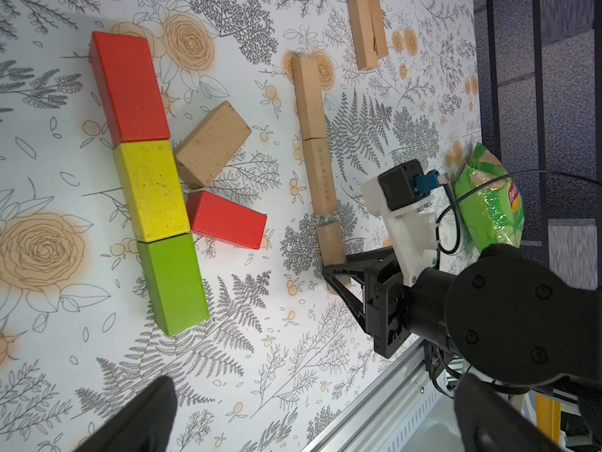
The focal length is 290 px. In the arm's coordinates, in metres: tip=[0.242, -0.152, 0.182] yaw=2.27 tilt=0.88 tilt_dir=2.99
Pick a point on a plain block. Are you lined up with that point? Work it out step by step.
Plain block: at (211, 142)
Spot straight below the gripper: (177, 315)
Error right in the image ≈ 0.019 m
Error up in the image ≈ 0.115 m
Image right, in the arm's axes = (cos(yaw), sin(yaw)) = (cos(2.27), sin(2.27)) = (-0.644, 0.765)
Image up, in the arm's axes = (-sin(yaw), cos(yaw)) = (-0.765, -0.644)
Move = error right × image right + error up × image up = 0.019 × (-0.644, 0.765) + 0.115 × (-0.765, -0.644) = (-0.100, -0.060) m
New position = tip + move = (0.242, -0.152) + (-0.100, -0.060) = (0.142, -0.212) m
Length of the move = √((-0.100)² + (-0.060)²) = 0.117 m
Lined up (within 0.02 m)? 0.117 ≥ 0.02, so no
